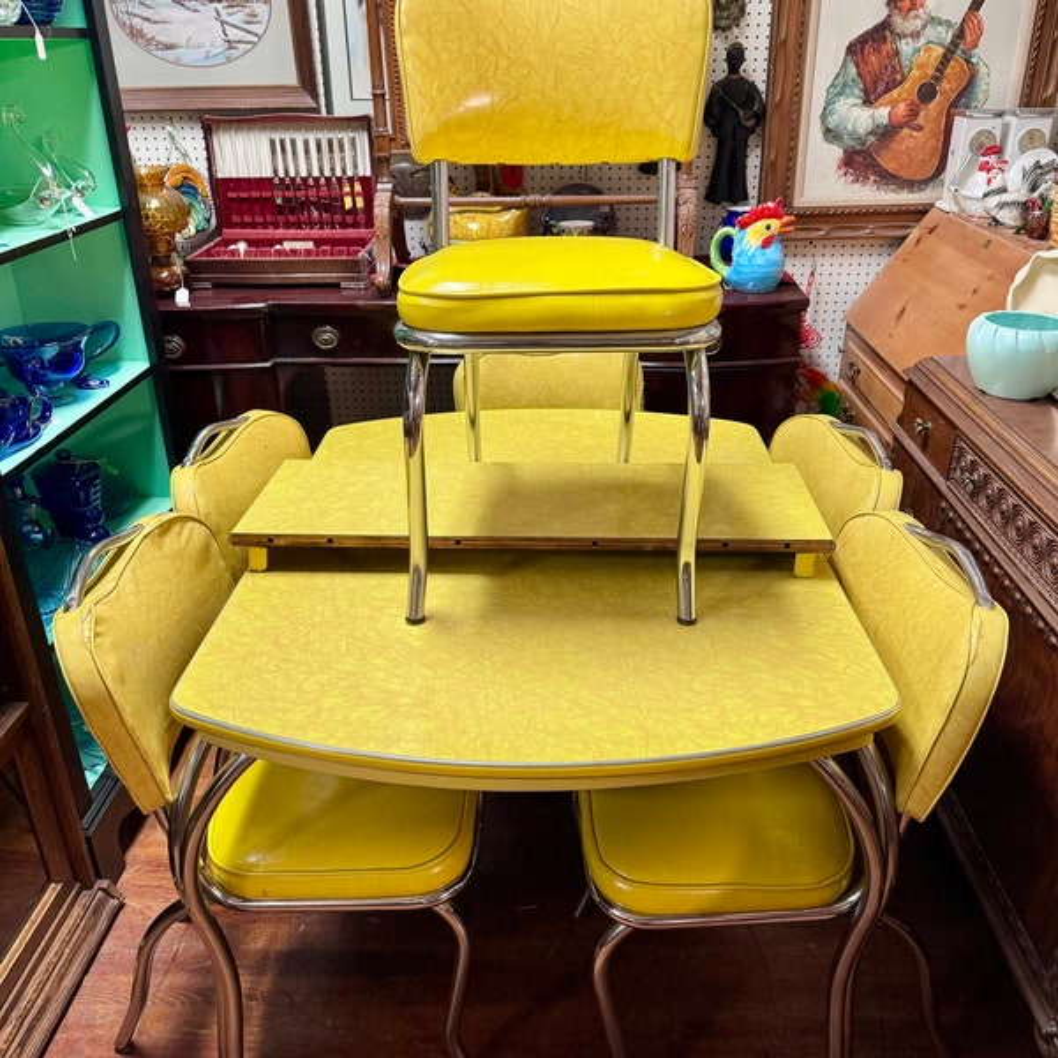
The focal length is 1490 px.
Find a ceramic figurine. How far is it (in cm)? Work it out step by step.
Location: (753, 249)
Endpoints: (736, 290), (778, 200)
Span in the image = √((778 − 736)² + (290 − 200)²) = 99 px
True span ≈ 19.5 cm
Depth = focal length × true span / span in the image = 1490 × 19.5 / 99 = 293.5 cm
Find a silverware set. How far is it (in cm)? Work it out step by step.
Location: (293, 177)
Endpoints: (214, 170), (369, 182)
Span in the image = √((369 − 214)² + (182 − 170)²) = 155 px
True span ≈ 31.8 cm
Depth = focal length × true span / span in the image = 1490 × 31.8 / 155 = 305.7 cm
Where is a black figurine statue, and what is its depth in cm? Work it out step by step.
Location: (732, 129)
Endpoints: (727, 203), (737, 43)
Span in the image = √((737 − 727)² + (203 − 43)²) = 160 px
True span ≈ 33.0 cm
Depth = focal length × true span / span in the image = 1490 × 33.0 / 160 = 307.3 cm
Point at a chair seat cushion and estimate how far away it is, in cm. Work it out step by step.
Location: (556, 286)
Endpoints: (397, 293), (718, 286)
Span in the image = √((718 − 397)² + (293 − 286)²) = 321 px
True span ≈ 40.5 cm
Depth = focal length × true span / span in the image = 1490 × 40.5 / 321 = 188.0 cm
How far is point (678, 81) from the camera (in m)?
2.106
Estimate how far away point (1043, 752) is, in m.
2.133
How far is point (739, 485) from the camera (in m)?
2.194
